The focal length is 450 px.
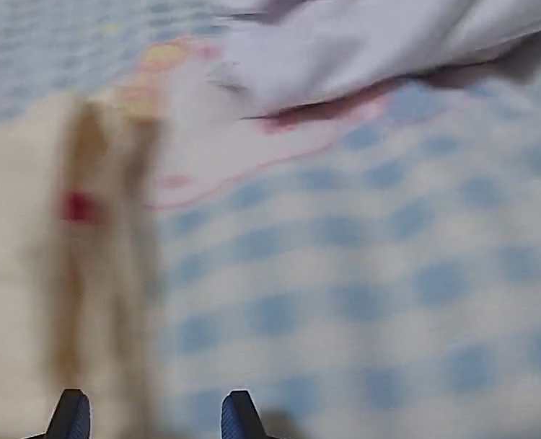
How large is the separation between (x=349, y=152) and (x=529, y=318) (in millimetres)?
97

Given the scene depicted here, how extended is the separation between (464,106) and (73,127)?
17.7cm

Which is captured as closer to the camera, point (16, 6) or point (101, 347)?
point (101, 347)

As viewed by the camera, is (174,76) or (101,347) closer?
(101,347)

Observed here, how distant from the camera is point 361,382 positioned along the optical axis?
0.411 feet

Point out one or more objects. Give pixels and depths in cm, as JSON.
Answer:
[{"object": "folded pale lilac garment", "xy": [405, 1], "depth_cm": 20.1}, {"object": "blanket", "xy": [441, 289], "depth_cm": 13.6}]

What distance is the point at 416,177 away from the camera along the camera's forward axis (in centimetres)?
16.5

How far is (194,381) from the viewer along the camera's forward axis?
13.7 centimetres

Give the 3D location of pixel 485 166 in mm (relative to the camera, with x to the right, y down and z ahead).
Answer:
(87, -24, 163)

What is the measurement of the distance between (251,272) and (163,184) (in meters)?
0.07

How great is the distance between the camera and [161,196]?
191 mm

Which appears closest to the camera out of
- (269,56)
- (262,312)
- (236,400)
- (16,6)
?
(236,400)

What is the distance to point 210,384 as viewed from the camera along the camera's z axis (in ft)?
0.45

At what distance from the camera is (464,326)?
0.13m

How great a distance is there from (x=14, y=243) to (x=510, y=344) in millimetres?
180

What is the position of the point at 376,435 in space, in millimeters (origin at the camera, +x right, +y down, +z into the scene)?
(34, 59, 115)

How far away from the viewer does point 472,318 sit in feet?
0.42

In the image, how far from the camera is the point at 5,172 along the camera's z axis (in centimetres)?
17.2
